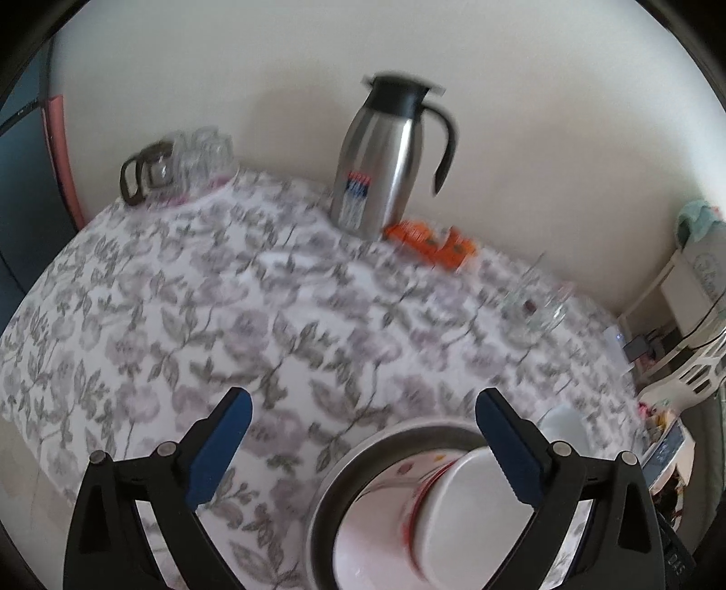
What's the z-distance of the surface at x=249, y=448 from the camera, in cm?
approximately 23.7cm

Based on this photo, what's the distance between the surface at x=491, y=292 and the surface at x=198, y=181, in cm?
approximately 57.9cm

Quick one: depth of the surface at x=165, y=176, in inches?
approximately 16.0in

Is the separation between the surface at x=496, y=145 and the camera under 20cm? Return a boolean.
false

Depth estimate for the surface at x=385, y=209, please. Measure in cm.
approximately 41.4cm

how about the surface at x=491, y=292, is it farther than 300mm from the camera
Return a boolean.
true

